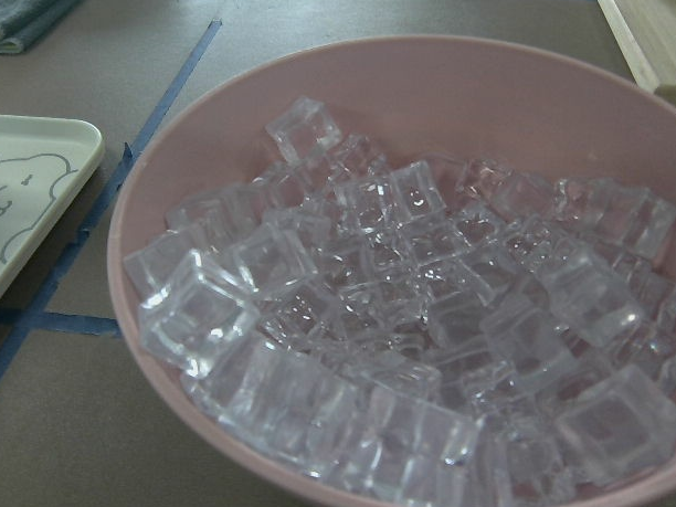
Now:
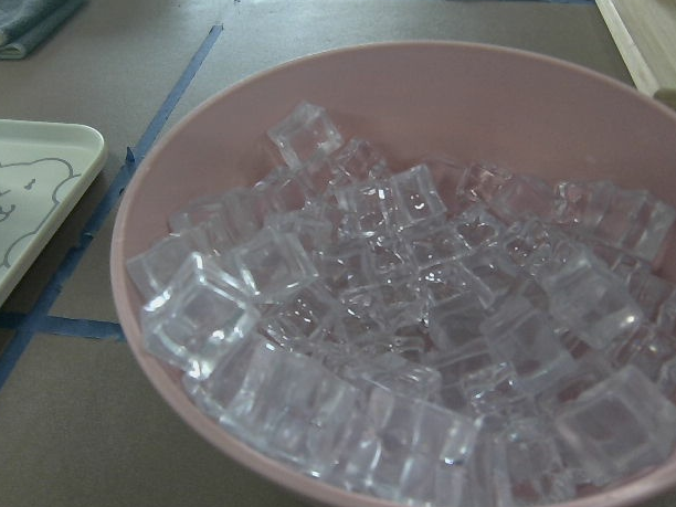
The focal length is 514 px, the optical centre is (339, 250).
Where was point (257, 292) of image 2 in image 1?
[256, 289]
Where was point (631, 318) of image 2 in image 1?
[631, 316]
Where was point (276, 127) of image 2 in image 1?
[274, 122]
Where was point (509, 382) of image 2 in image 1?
[510, 382]
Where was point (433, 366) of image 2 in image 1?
[432, 364]
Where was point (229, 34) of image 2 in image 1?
[227, 29]
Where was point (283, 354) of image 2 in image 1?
[282, 352]
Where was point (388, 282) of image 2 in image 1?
[387, 279]
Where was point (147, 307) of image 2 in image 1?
[145, 305]
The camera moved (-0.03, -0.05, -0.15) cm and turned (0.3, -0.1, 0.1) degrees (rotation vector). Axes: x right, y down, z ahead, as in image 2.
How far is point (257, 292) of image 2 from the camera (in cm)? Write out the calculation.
Match in image 1: (256, 289)
Lens distortion: small
Without the rotation = (256, 289) rotated by (-0.3, 0.1, -0.1) degrees = (257, 292)
Parallax in x = 257 - 257 = 0 px, too small to triangulate
Depth by eye ≈ 18.3 cm
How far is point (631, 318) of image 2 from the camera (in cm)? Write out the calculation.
Match in image 1: (631, 316)
Lens distortion: small
Without the rotation = (631, 316) rotated by (-0.3, 0.1, -0.1) degrees = (633, 318)
Parallax in x = 633 - 631 = 2 px, too small to triangulate
Depth by eye ≈ 16.5 cm
